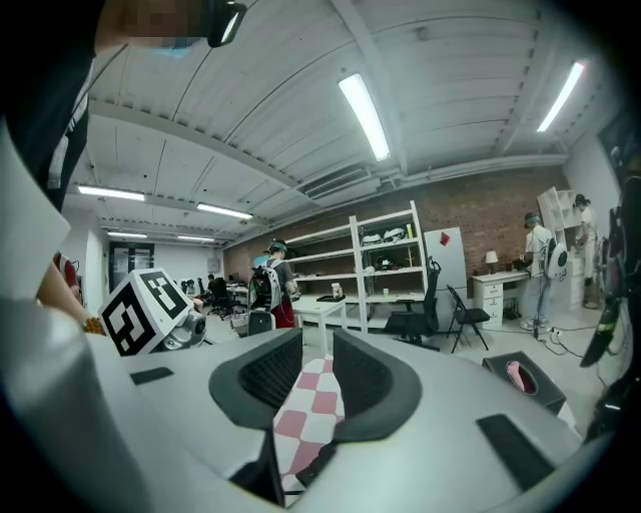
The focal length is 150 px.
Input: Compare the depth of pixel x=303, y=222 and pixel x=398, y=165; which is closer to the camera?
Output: pixel x=398, y=165
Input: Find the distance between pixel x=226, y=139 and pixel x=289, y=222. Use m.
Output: 2.82
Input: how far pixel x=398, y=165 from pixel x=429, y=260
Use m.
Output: 1.90
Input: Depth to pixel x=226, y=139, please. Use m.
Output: 1.52
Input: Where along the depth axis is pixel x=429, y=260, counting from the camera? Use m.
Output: 1.46
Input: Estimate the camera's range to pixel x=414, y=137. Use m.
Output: 1.72
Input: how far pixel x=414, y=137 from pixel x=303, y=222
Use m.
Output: 3.12
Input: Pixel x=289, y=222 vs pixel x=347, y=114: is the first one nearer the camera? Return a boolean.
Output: False
